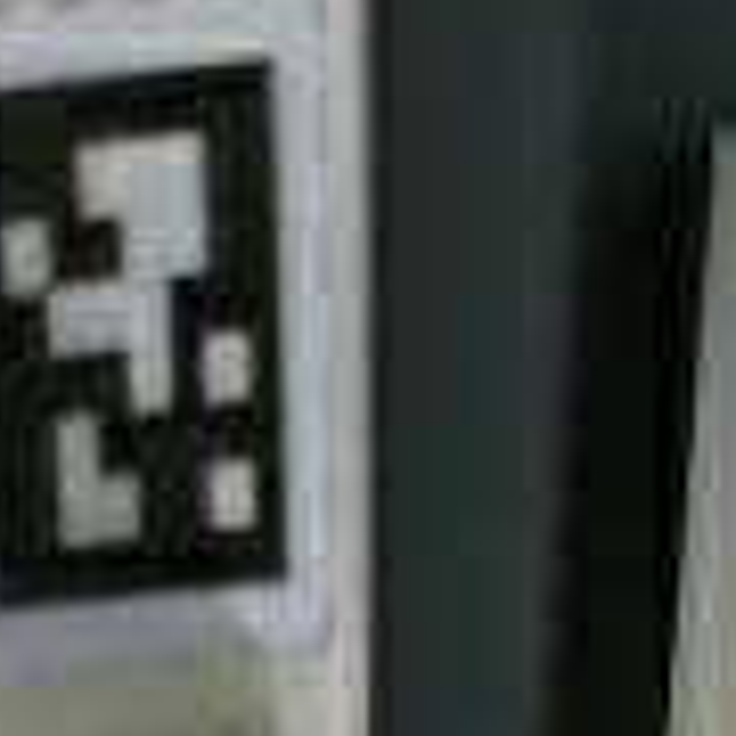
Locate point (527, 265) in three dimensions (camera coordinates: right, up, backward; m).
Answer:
(0.023, 0.008, -0.193)

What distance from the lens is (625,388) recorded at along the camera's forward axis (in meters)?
0.20

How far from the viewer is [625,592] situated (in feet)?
0.67

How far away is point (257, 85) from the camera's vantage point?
12.8 centimetres

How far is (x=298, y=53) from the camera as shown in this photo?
0.422 feet

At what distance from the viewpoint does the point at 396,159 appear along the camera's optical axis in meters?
0.19

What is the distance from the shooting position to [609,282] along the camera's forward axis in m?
0.20

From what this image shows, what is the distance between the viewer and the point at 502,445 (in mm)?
197

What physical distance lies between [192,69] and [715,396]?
0.10 meters

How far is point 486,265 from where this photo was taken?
0.629 ft

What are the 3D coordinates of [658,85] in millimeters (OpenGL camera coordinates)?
(40, 22, -191)

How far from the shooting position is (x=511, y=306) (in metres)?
0.19

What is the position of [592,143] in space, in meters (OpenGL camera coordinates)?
(0.032, 0.018, -0.191)

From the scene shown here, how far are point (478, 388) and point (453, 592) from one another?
1.9 centimetres
